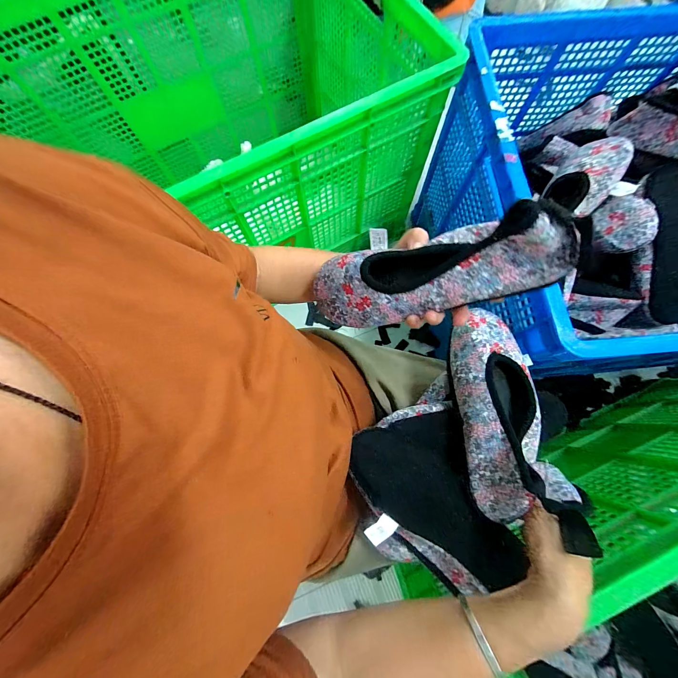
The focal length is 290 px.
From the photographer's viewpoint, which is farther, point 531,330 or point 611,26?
point 611,26

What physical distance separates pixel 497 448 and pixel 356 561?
26.7 centimetres

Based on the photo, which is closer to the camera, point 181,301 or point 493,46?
point 181,301

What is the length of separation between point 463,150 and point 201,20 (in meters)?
0.773

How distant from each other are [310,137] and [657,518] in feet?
2.586

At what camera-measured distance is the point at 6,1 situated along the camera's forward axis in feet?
2.000

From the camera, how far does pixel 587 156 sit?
0.492 m

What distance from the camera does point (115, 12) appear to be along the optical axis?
0.678m

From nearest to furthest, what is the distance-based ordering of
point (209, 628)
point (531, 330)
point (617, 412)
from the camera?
1. point (209, 628)
2. point (531, 330)
3. point (617, 412)

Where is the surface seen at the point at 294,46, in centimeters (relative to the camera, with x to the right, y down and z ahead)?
(-14.7, -96.8, 94.5)

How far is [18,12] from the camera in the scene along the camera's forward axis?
2.013 feet

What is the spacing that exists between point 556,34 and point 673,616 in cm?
131.1

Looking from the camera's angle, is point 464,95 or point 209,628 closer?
point 209,628

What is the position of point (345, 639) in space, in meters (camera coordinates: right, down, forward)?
(0.006, 0.275, 0.262)

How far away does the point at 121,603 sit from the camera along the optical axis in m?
0.137

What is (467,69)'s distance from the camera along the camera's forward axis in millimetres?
577

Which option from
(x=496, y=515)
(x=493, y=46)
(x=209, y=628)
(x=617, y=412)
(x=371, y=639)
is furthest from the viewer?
(x=617, y=412)

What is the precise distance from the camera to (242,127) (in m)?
1.034

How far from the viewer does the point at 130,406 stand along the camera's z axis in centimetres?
15.5

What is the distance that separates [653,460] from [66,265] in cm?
87.7

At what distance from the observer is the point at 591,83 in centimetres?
69.1

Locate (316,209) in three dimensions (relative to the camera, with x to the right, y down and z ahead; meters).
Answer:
(-0.054, -0.309, 0.683)

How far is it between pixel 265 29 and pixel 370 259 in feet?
3.508
